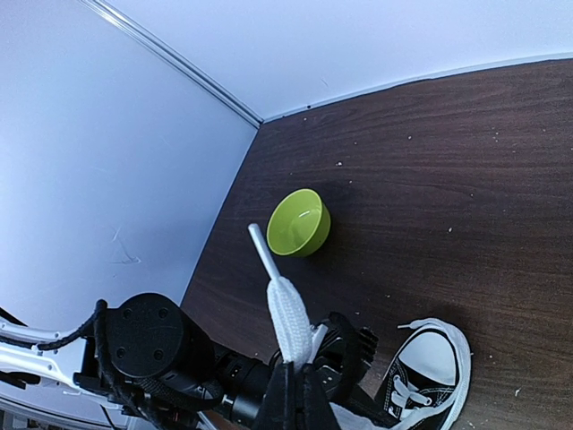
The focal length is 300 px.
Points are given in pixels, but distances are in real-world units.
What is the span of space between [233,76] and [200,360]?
0.730 metres

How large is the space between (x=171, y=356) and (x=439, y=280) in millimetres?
294

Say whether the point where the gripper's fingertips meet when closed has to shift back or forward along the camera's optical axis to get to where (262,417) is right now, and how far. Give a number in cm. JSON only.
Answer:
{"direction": "back", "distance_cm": 3.0}

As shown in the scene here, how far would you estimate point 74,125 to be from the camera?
570 mm

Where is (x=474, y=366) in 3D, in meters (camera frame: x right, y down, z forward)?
(0.188, 0.158, 0.245)

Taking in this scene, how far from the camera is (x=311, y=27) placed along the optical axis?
49.9 cm

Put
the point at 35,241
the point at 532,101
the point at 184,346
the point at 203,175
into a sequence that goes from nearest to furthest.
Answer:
the point at 184,346 < the point at 532,101 < the point at 35,241 < the point at 203,175

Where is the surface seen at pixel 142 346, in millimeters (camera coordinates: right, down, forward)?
(-92, 82, 160)

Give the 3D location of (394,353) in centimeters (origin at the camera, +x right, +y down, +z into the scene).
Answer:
(12.1, 16.4, 31.6)

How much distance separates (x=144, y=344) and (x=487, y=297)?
12.62 inches

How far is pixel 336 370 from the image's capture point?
137mm

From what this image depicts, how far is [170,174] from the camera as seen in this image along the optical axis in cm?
74.4

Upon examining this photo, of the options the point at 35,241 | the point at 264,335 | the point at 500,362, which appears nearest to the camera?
the point at 500,362

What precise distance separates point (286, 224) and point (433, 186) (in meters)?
0.247

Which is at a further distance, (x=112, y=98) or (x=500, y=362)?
(x=112, y=98)

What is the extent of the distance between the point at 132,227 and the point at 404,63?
702mm

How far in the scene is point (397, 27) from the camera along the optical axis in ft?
1.383

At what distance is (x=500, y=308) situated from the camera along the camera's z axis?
0.255 meters

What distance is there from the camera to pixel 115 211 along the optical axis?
0.650 metres

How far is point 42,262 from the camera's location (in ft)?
1.735

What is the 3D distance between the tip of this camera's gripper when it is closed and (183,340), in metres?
0.101

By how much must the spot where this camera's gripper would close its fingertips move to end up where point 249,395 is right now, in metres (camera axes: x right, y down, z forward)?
(-0.032, 0.079, 0.102)

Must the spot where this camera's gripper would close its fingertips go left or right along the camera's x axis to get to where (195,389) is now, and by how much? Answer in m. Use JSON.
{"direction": "left", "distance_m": 0.070}

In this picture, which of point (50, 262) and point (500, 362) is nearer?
point (500, 362)

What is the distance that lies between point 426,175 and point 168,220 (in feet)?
2.029

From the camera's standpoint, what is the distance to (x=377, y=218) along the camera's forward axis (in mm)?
427

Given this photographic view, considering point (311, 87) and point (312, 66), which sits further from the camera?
point (311, 87)
